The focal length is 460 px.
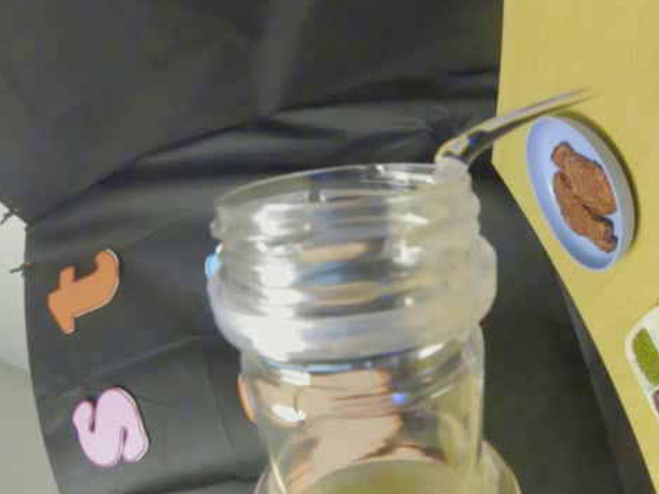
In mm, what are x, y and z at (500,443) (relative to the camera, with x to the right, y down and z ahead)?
(266, 350, 622)

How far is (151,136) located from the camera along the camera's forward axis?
3.885 feet

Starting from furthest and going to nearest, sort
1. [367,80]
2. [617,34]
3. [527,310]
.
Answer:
[367,80] → [527,310] → [617,34]

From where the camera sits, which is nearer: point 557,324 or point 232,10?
point 557,324

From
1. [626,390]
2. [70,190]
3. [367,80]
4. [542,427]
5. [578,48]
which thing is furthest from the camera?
[70,190]

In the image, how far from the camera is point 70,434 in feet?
3.184

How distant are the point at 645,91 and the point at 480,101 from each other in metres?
0.733

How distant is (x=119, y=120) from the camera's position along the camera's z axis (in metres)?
1.136

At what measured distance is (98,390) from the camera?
99.1 centimetres

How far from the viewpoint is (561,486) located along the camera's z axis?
55.9 centimetres

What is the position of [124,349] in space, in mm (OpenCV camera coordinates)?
(-505, 256, 1012)

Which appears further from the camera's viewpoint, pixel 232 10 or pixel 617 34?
pixel 232 10

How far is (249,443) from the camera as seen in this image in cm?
78.9

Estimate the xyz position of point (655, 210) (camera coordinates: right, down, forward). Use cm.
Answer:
(27.8, -5.2, 32.8)

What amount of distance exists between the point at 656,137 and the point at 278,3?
889mm

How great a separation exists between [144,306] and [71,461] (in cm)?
51.5

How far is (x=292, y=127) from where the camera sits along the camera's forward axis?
110.6 centimetres

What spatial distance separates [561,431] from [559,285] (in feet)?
0.939

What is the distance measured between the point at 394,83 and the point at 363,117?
5.53 inches

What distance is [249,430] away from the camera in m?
0.802

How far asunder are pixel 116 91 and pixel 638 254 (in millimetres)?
1214

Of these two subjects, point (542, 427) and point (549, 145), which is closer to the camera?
point (549, 145)

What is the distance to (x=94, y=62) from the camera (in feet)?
3.221
